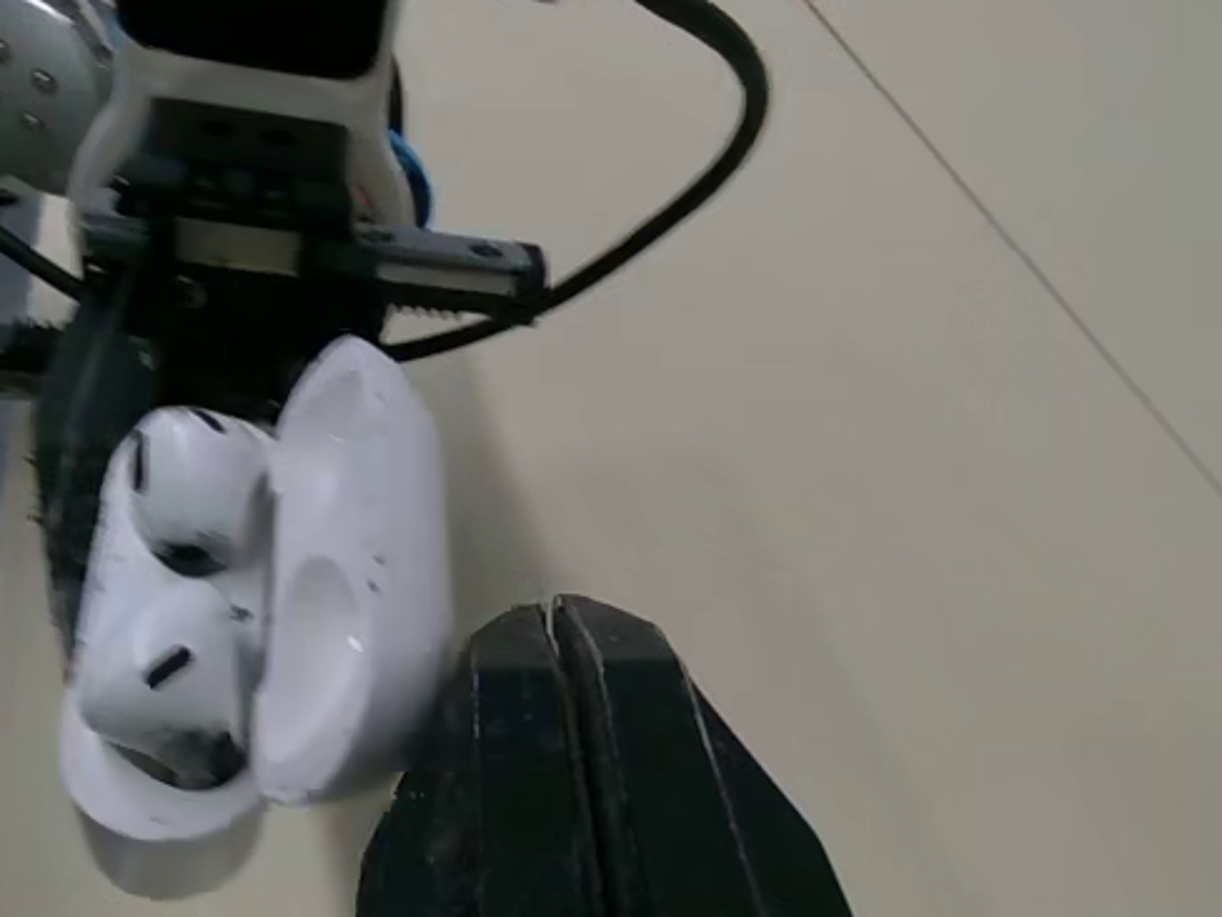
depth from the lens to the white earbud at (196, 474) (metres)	0.092
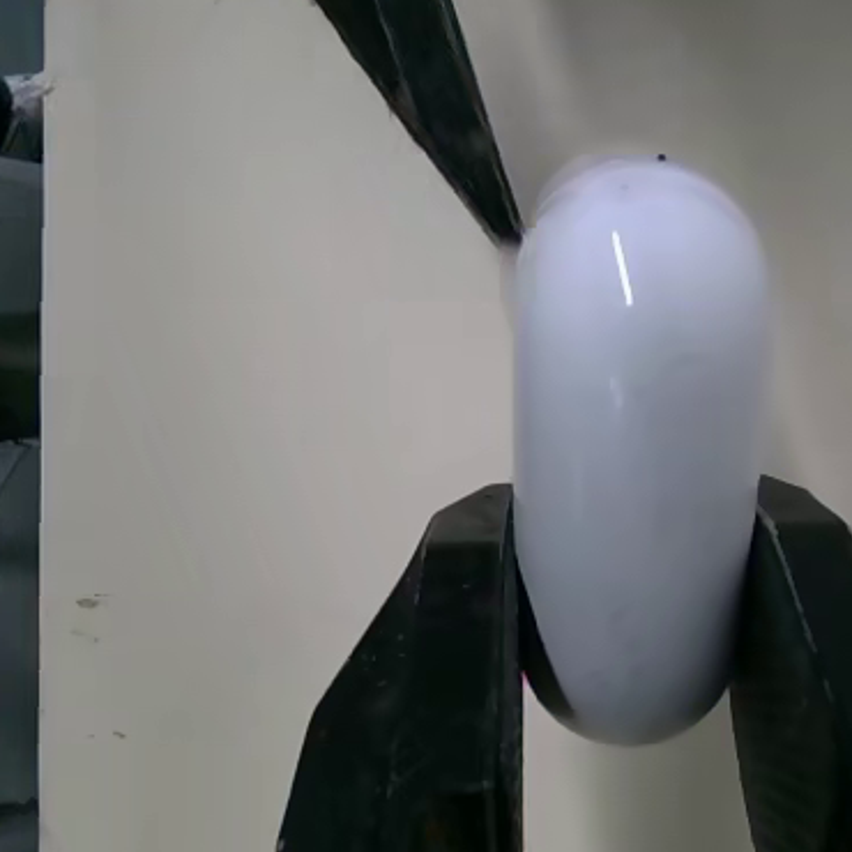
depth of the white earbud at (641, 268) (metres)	0.067
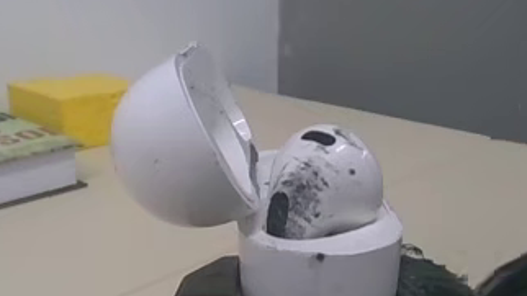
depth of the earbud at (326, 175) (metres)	0.075
